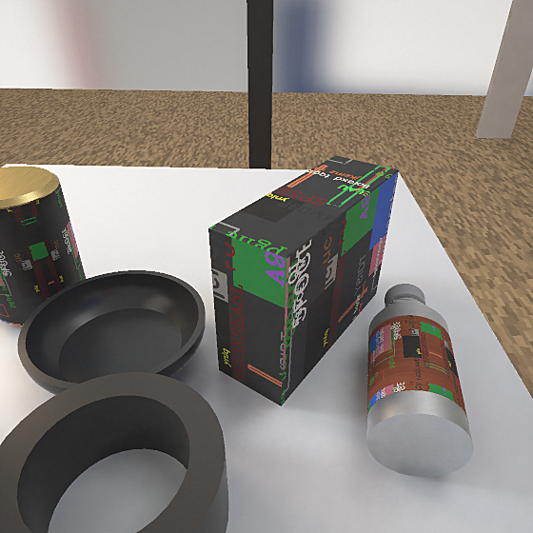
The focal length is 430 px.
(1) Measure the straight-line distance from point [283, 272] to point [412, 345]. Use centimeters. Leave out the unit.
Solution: 9.5
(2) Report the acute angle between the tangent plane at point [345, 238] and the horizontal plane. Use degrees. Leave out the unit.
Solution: 90
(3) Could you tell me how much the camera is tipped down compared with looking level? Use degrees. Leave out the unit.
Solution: 34
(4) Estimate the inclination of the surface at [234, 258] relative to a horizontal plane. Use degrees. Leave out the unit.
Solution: 90
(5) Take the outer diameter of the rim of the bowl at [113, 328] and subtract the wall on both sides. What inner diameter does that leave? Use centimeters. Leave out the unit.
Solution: 11.6
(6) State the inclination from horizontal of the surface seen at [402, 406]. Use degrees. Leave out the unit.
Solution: 28
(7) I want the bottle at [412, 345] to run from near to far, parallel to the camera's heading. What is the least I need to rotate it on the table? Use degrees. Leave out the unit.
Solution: 11
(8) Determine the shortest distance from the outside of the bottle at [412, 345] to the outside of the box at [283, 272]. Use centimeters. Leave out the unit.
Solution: 1.8
